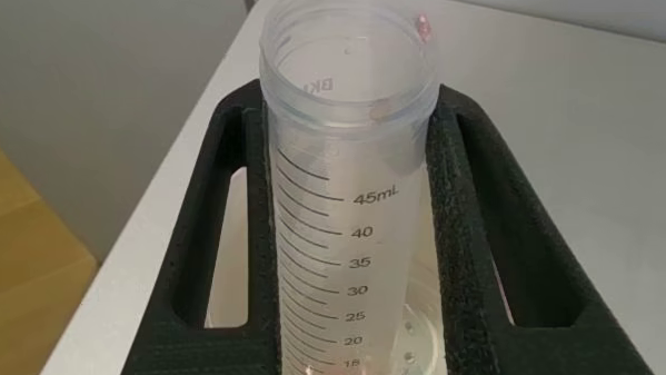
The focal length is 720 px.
Query: The spot at (375, 201) vs the spot at (82, 252), which is nearer the lens?
Result: the spot at (375, 201)
Query: Quick one: depth of the spot at (80, 246)?
Result: 1177 mm
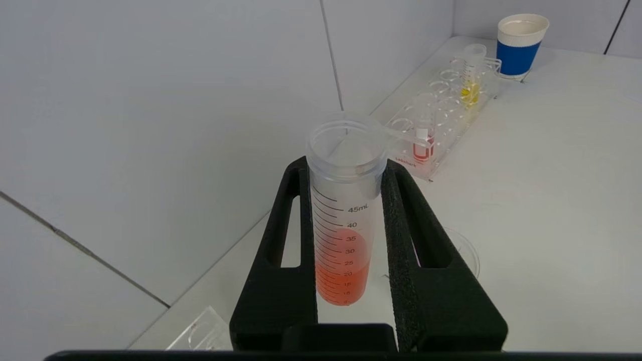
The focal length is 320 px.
Query: The spot at (359, 174) vs the spot at (417, 166), which is nearer the lens?
Result: the spot at (359, 174)
Query: Quick one: depth of the spot at (257, 203)?
Result: 500 mm
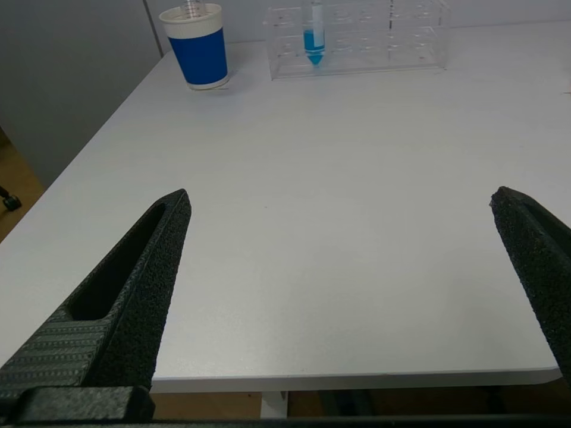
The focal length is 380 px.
Query: The spot at (435, 267) vs the spot at (443, 68), which is nearer the lens?
Result: the spot at (435, 267)
Query: Quick one: depth of the spot at (79, 136)?
Result: 925 mm
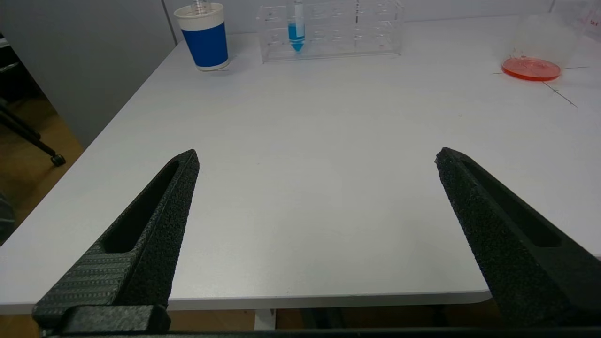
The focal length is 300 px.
Query: The spot at (78, 111) vs the spot at (366, 257), which is nearer the lens?
Result: the spot at (366, 257)
Query: Quick one: depth of the spot at (371, 219)?
Result: 259 mm
